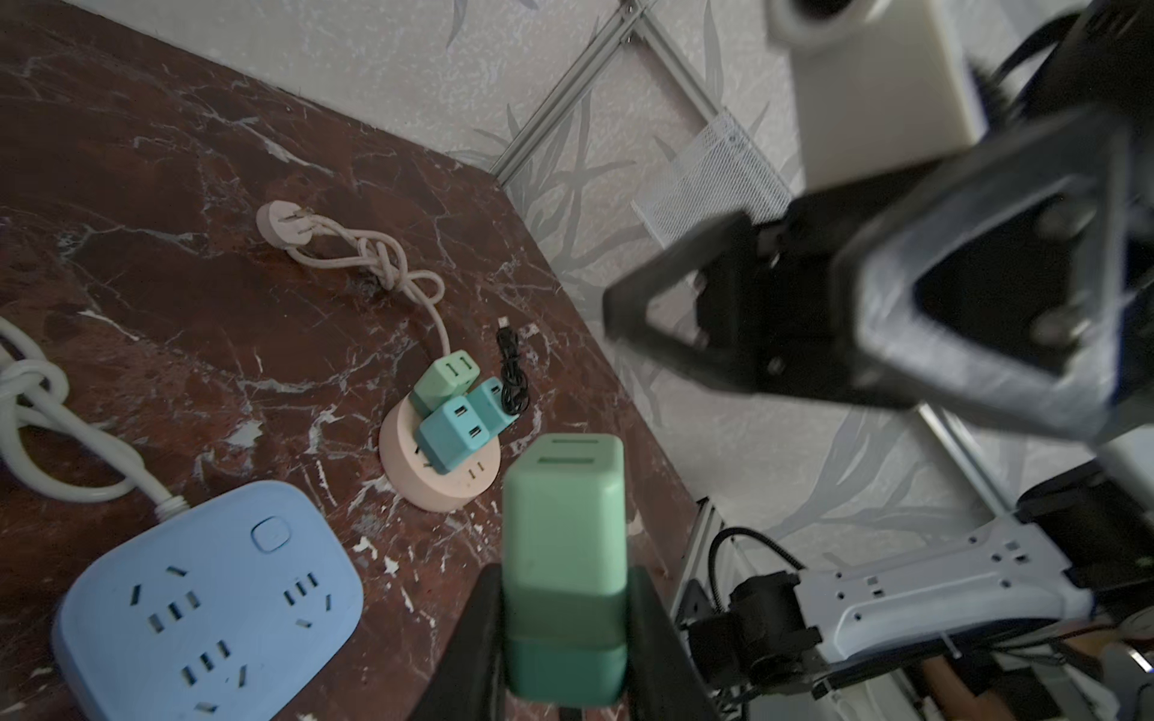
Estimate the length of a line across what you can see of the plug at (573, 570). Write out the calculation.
Real size ≈ 2.6 cm
Edge pixels: (501, 570), (627, 570)
Size in the image = 627 - 501 = 126 px
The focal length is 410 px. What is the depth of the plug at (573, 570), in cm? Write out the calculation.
Depth = focal length × real size / size in the image = 410 × 2.6 / 126 = 8.5 cm
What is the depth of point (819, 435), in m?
0.67
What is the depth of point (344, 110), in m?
0.54
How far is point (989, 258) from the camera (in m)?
0.10
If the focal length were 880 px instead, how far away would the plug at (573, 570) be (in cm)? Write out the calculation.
Depth = focal length × real size / size in the image = 880 × 2.6 / 126 = 18.2 cm
